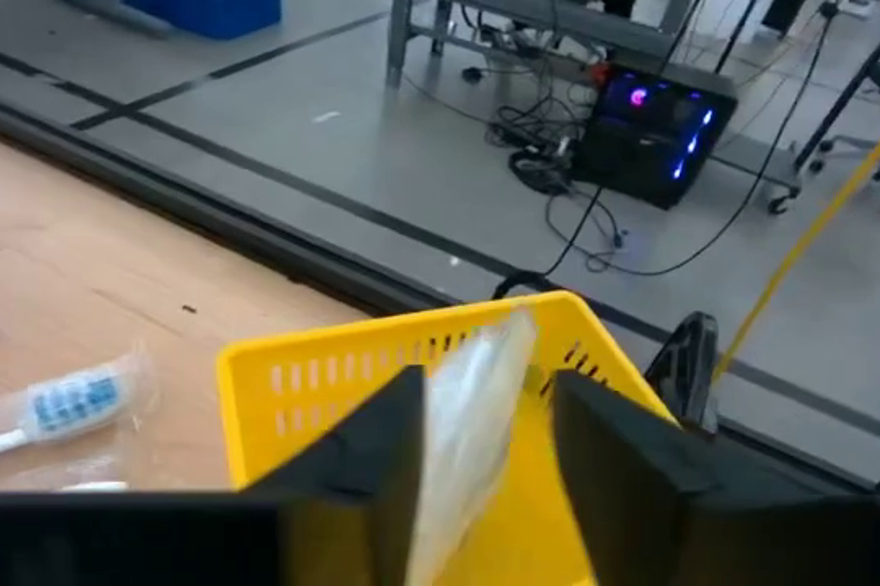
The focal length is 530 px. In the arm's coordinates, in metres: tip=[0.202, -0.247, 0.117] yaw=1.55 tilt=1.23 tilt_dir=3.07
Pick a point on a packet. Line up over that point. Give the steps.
Packet: pixel (465, 414)
Going straight down, the gripper lands at: (469, 439)
Gap right in the image ≈ -0.001 m
Gap up in the image ≈ 0.006 m
Image right, in the arm's axes = (cos(yaw), sin(yaw)) = (cos(1.55), sin(1.55)) = (0.021, 1.000)
Image up, in the arm's axes = (-sin(yaw), cos(yaw)) = (-1.000, 0.021)
Move = gap right × image right + gap up × image up = -0.001 × (0.021, 1.000) + 0.006 × (-1.000, 0.021) = (-0.006, -0.001) m
Goal = tip + move = (0.202, -0.247) + (-0.006, -0.001) = (0.196, -0.248) m
Distance to move = √((-0.006)² + (-0.001)²) = 0.006 m
Lined up before the move (within 0.02 m)? 0.006 < 0.02, so yes
